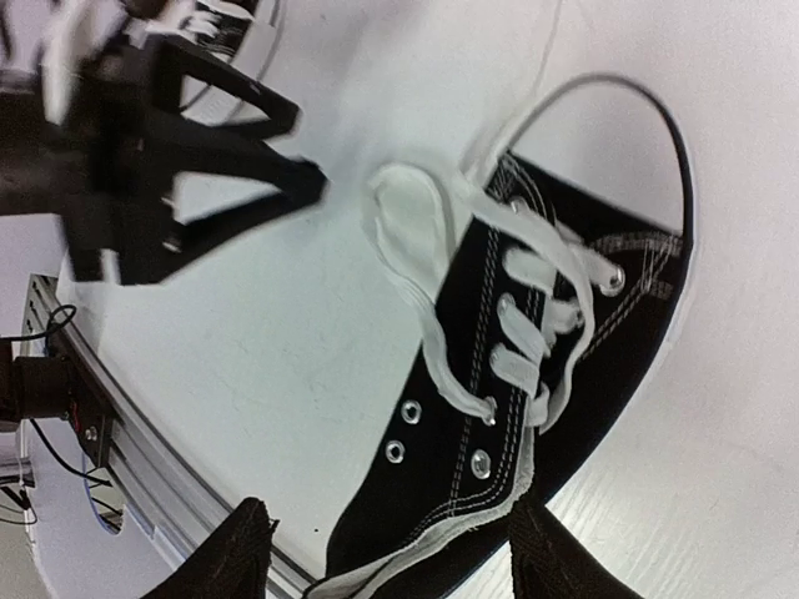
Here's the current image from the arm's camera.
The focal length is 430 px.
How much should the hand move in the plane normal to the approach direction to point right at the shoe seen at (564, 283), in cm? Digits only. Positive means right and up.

5.3, 3.5

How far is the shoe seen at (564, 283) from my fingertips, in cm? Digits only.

8.4

